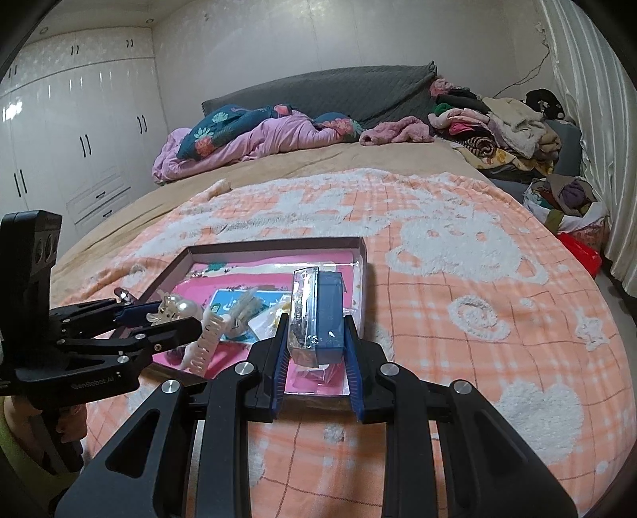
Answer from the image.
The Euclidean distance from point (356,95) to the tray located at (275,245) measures 72 inches.
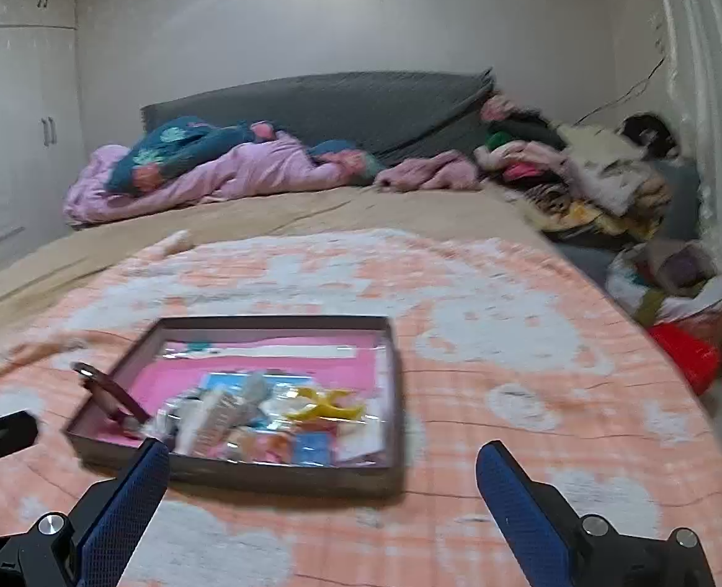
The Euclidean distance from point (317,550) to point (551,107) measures 95 inches.
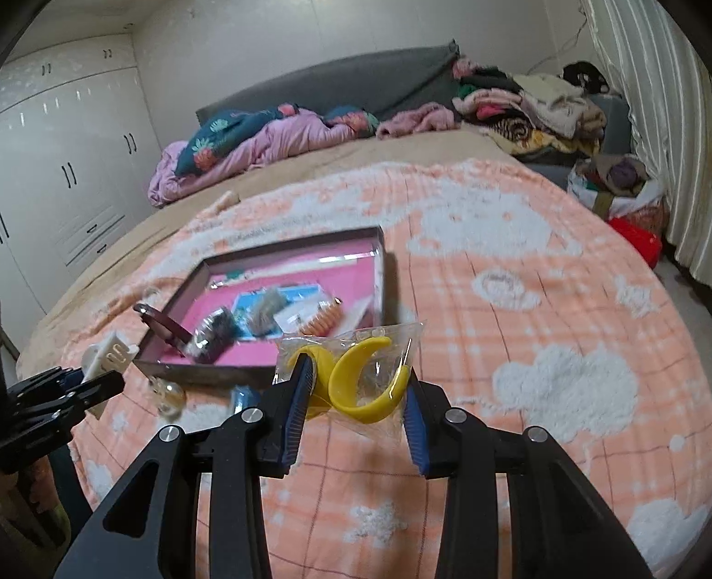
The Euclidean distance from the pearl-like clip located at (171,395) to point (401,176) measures 27 inches.
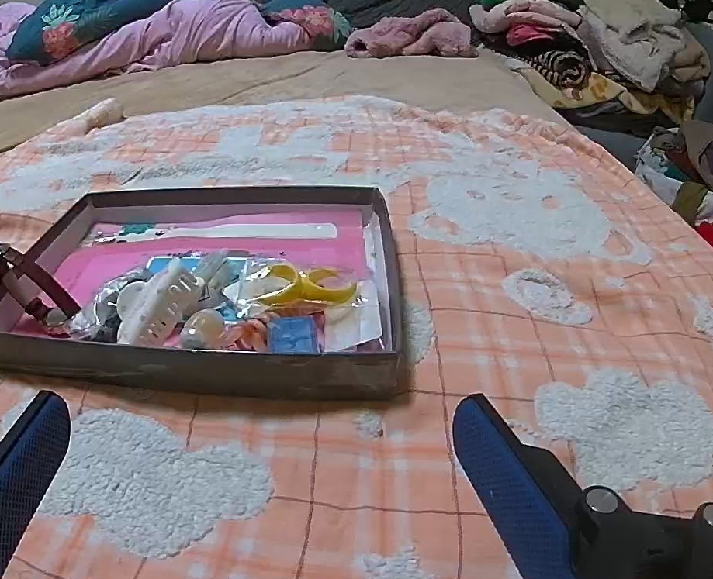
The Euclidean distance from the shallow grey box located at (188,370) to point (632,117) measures 68 inches.
